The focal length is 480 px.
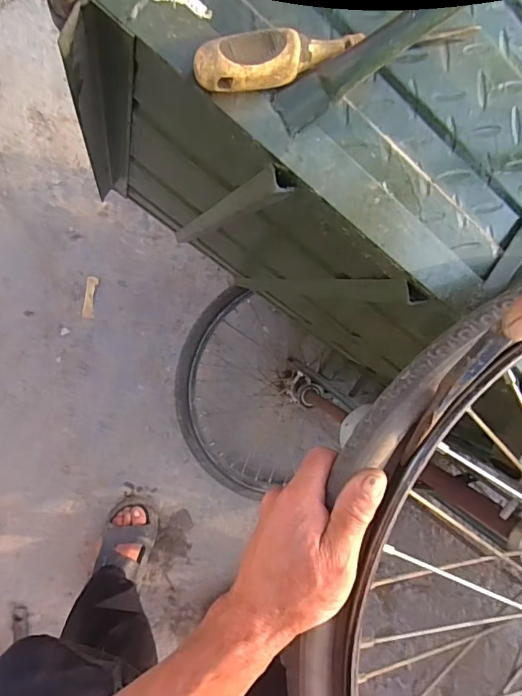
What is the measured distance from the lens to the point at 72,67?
34.9cm

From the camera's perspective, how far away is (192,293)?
4.263 feet

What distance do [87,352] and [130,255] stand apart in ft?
0.908

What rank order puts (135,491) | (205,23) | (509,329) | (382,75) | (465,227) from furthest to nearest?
(135,491) > (465,227) > (382,75) > (205,23) > (509,329)

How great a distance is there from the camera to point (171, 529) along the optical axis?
3.959 ft

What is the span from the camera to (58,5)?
1.004 ft

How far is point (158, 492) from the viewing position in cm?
119.9

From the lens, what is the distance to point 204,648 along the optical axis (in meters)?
0.302

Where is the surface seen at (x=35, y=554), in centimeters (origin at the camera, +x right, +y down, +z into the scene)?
(-54.6, 50.1, 117.1)

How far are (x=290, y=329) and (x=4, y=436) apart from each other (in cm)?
76.4

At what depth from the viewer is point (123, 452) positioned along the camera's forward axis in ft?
4.030

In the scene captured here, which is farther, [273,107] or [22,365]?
[22,365]

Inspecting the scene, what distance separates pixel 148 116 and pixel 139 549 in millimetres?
986

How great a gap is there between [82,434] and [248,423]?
0.421m

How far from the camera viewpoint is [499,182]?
15.56 inches

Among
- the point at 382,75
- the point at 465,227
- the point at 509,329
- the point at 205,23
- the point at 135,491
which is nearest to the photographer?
the point at 509,329

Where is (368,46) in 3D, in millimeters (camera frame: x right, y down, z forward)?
(70, -195, 312)

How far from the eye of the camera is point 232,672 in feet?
0.969

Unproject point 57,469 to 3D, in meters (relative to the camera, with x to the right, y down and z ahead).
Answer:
(-0.506, 0.302, 1.201)

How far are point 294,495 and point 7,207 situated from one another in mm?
1254

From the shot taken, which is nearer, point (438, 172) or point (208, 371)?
point (438, 172)

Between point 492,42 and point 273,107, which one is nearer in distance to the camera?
point 273,107

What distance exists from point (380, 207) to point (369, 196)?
1.2cm
